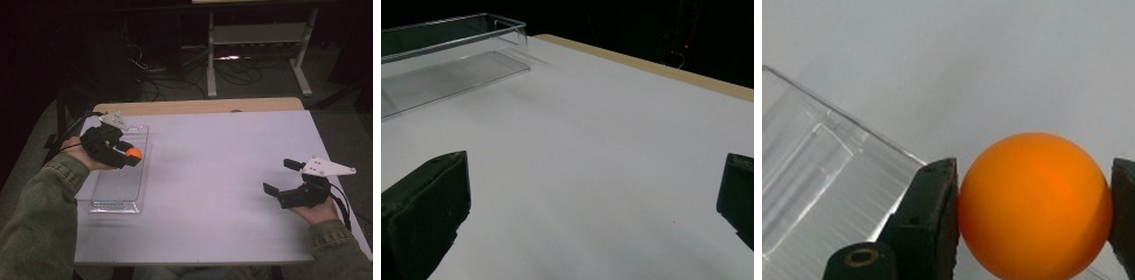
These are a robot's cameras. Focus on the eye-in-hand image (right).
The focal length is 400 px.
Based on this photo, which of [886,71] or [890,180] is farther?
[886,71]

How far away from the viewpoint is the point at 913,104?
0.966 feet

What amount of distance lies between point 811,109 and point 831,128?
0.074 ft

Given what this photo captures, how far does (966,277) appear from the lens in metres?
0.245

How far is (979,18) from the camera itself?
310 mm

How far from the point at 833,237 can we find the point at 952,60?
5.93 inches

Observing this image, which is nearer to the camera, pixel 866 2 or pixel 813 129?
pixel 813 129

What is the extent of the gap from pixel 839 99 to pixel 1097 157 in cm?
19.2

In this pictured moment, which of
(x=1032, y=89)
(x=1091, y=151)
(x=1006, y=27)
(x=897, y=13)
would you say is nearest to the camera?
(x=1091, y=151)

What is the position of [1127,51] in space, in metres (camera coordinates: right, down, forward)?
(0.131, -0.065, 0.279)

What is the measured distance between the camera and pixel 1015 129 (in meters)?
0.274

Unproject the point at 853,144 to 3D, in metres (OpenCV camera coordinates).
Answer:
(-0.066, 0.004, 0.292)

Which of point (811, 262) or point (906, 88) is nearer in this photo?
point (811, 262)

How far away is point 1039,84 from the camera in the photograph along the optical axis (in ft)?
0.927

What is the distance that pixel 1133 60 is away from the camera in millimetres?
276

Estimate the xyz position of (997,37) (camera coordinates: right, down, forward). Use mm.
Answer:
(38, -78, 301)

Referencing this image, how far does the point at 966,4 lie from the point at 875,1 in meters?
0.074

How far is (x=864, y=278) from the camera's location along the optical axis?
63 millimetres

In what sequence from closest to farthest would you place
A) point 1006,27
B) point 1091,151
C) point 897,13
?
point 1091,151 → point 1006,27 → point 897,13

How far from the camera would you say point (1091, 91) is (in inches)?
10.78

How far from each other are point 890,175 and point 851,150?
3.5 cm

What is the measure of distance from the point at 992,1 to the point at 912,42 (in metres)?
0.071

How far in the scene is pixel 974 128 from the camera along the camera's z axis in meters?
0.280
